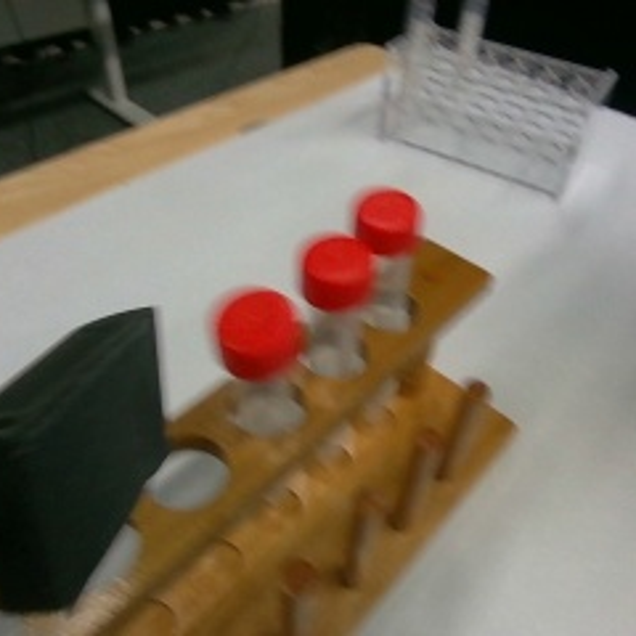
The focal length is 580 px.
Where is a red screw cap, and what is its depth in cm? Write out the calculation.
Pixel: (255, 321)
Edges: (250, 289), (268, 377)
Span in pixels = √((268 − 250)² + (377 − 289)²) = 90 px
Physical span ≈ 2.2 cm
Distance = focal length × physical span / span in pixels = 580 × 2.2 / 90 = 14.2 cm
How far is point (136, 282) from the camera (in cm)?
33.4
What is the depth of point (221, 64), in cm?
206.6
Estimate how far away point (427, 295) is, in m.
0.21
